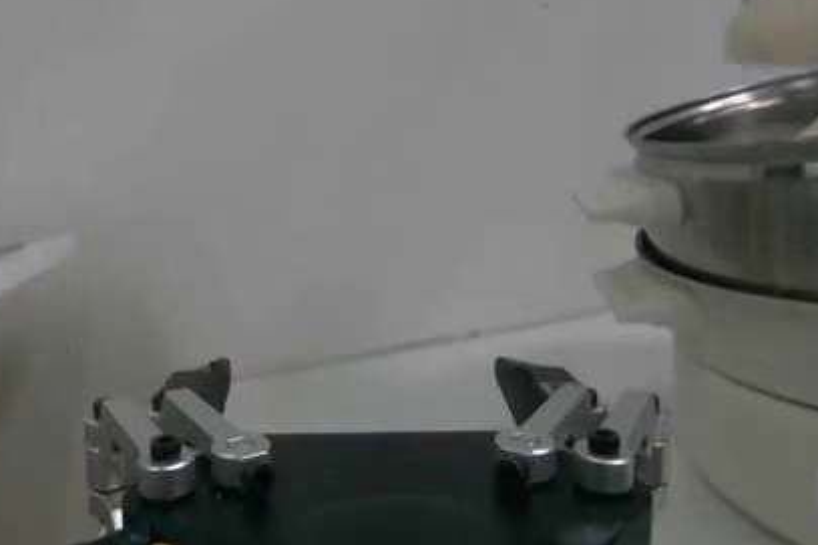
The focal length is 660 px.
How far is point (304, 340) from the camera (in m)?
0.743
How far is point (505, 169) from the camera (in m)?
0.688
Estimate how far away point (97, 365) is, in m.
0.776
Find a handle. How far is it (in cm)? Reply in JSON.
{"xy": [634, 200], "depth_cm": 35.2}
